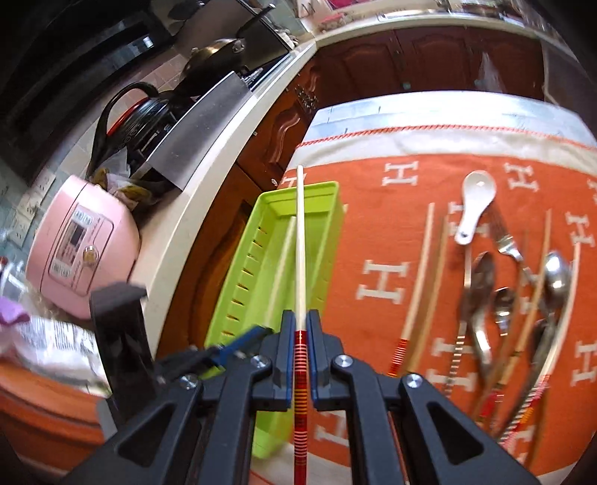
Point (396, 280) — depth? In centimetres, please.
21.1 centimetres.
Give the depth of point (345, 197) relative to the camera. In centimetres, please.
29.2 centimetres from the camera.
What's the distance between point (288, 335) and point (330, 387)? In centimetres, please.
I'd say 3.4 centimetres.
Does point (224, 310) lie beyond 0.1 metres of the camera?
Yep.
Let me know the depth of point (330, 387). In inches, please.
The depth is 2.7 inches.
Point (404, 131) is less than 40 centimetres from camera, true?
Yep.
